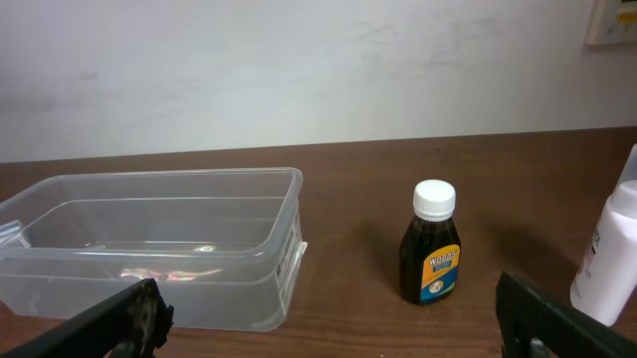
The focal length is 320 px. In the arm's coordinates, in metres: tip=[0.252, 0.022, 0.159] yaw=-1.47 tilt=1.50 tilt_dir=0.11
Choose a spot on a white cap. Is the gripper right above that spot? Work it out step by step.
White cap: pixel (434, 200)
Where the gripper would land: below the picture
Offset right in the picture ~ 0.080 m
Offset up in the picture ~ 0.135 m
Picture right, in the arm's axes = (cos(yaw), sin(yaw)) = (cos(-1.47), sin(-1.47)) = (0.101, -0.995)
Picture up, in the arm's axes = (-sin(yaw), cos(yaw)) = (0.995, 0.101)
Move = offset right * picture right + offset up * picture up = 0.080 * (0.101, -0.995) + 0.135 * (0.995, 0.101) = (0.142, -0.066) m
Target = tip + move = (0.252, 0.022) + (0.142, -0.066) = (0.394, -0.044) m
Length of the move = sqrt(0.142**2 + (-0.066)**2) = 0.157 m
Lined up (within 0.02 m)? 0.157 >= 0.02, so no
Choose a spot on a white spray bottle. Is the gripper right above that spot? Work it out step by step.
White spray bottle: pixel (608, 248)
Where the gripper would land: below the picture
Offset right in the picture ~ 0.193 m
Offset up in the picture ~ 0.107 m
Picture right, in the arm's axes = (cos(yaw), sin(yaw)) = (cos(-1.47), sin(-1.47)) = (0.101, -0.995)
Picture up, in the arm's axes = (-sin(yaw), cos(yaw)) = (0.995, 0.101)
Move = offset right * picture right + offset up * picture up = 0.193 * (0.101, -0.995) + 0.107 * (0.995, 0.101) = (0.126, -0.181) m
Target = tip + move = (0.252, 0.022) + (0.126, -0.181) = (0.378, -0.159) m
Length of the move = sqrt(0.126**2 + (-0.181)**2) = 0.221 m
Lined up (within 0.02 m)? 0.221 >= 0.02, so no
